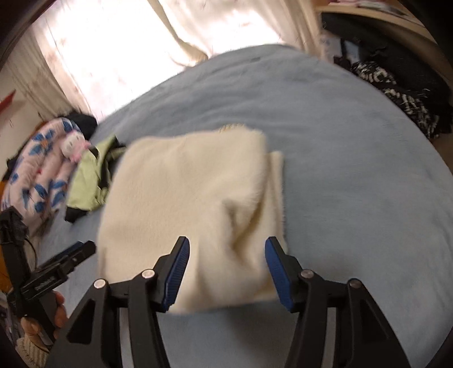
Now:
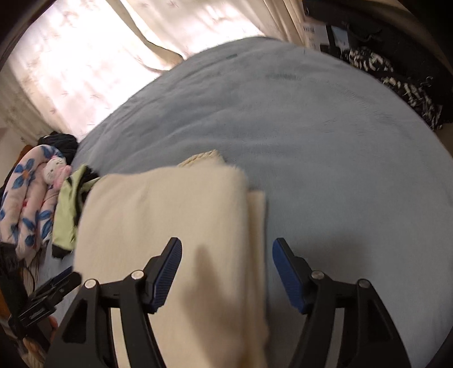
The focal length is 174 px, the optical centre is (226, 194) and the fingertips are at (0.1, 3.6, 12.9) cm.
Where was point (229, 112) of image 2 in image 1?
[253, 103]
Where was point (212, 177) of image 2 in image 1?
[242, 137]
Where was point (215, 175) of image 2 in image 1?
[244, 135]
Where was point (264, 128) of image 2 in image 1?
[281, 116]
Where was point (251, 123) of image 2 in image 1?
[271, 110]
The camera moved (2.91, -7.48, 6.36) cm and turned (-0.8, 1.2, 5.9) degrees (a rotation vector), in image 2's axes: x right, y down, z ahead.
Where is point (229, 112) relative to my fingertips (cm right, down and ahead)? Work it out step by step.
Match in image 1: (253, 103)
Lens distortion: too large to triangulate
Depth ~ 30.9 cm
Right of the camera ~ 0.5 cm
Down from the camera ~ -15.8 cm
From the fingertips = (right, down, depth) - fingertips = (0.5, -15.8, 30.9) - (0.1, 3.6, 12.9) = (0.4, -19.4, 18.0) cm
Between the fingers? no
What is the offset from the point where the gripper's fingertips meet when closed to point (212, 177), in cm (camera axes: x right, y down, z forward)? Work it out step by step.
Match in image 1: (242, 137)
Lens distortion: too large to triangulate
Depth ~ 18.7 cm
Right of the camera = (x - centre x) * depth / focal length = (212 - 226) * 18.7 / 174 = -1.5 cm
Down from the camera = (y - centre y) * depth / focal length = (177 - 194) * 18.7 / 174 = -1.8 cm
From the fingertips = (right, down, depth) - fingertips = (-1.5, -1.8, 18.7) - (0.1, 3.6, 12.9) = (-1.6, -5.4, 5.8) cm
Between the fingers? no
